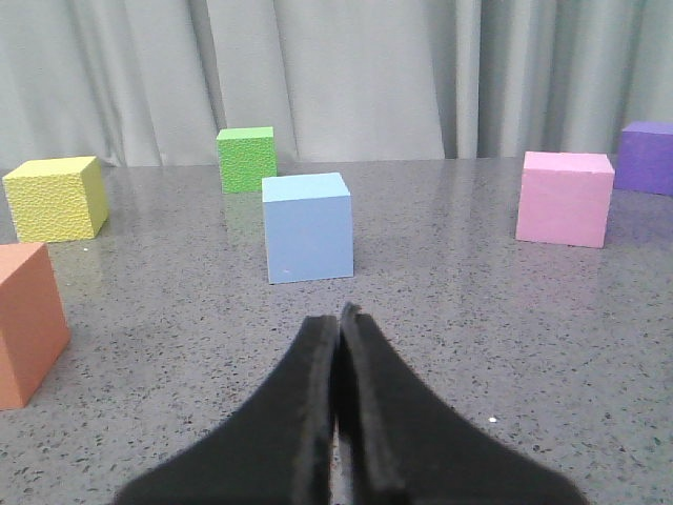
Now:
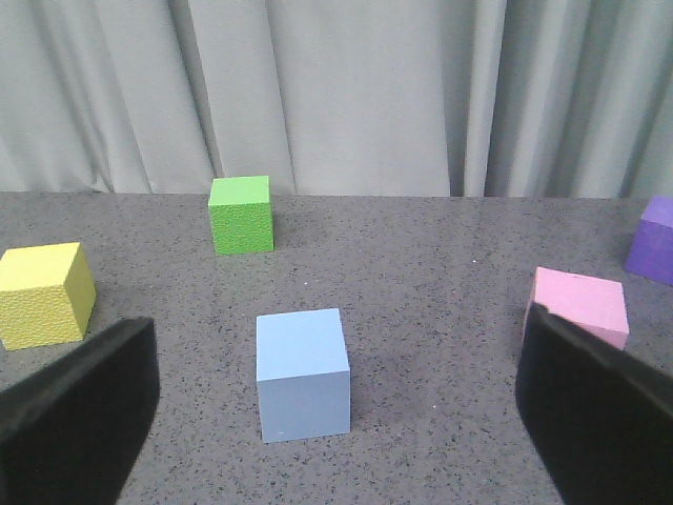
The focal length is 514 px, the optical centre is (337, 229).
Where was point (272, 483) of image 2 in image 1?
[278, 304]
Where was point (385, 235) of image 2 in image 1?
[384, 179]
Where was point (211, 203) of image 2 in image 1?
[219, 139]
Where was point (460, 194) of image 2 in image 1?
[454, 157]
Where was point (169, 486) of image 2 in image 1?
[177, 309]
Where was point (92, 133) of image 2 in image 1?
[109, 108]
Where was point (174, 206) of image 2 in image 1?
[183, 171]
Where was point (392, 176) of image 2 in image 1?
[389, 140]
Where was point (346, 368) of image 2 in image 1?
[347, 194]
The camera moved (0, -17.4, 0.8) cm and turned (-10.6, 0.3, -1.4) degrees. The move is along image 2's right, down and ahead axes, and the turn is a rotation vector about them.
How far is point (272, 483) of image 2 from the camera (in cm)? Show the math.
Same point in image 1: (278, 304)
Lens distortion: small
Corrected for the turn = (278, 304) rotated by (10.6, -0.3, 1.4) degrees = (275, 207)
Shift in y = 207 - 483 = -276 px
Pixels from centre = 207 - 229 = -22 px
Depth = (focal length · move down - pixels from centre · move ahead) / shift = (514 · (-17.4) - (-22) · 0.8) / (-276) = (-8943.6 - (-17.6)) / (-276) = -8926 / (-276) = 32.3 cm
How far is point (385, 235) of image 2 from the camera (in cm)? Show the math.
Same point in image 1: (384, 179)
Lens distortion: small
Corrected for the turn = (384, 179) rotated by (10.6, -0.3, 1.4) degrees = (385, 81)
Shift in y = 81 - 235 = -154 px
Pixels from centre = 81 - 229 = -148 px
Depth = (focal length · move down - pixels from centre · move ahead) / shift = (514 · (-17.4) - (-148) · 0.8) / (-154) = (-8943.6 - (-118.4)) / (-154) = -8825.2 / (-154) = 57.3 cm
